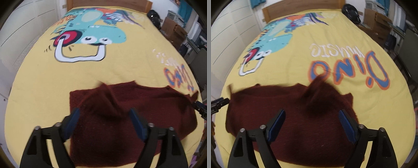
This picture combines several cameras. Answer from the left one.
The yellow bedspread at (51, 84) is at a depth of 23.3 cm.
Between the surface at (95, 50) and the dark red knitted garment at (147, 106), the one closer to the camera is the dark red knitted garment at (147, 106).
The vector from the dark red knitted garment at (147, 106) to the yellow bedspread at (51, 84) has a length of 31.8 cm.
